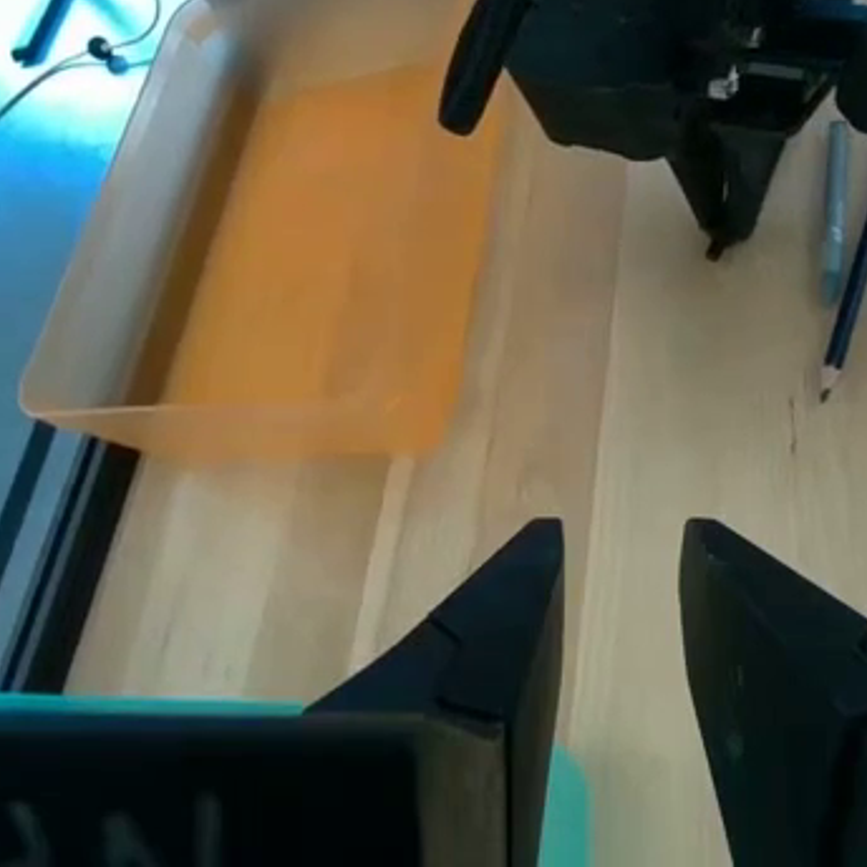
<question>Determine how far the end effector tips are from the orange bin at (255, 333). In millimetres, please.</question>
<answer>353 millimetres</answer>
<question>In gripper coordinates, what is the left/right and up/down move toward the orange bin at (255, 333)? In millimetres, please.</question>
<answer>left by 163 millimetres; down by 44 millimetres</answer>
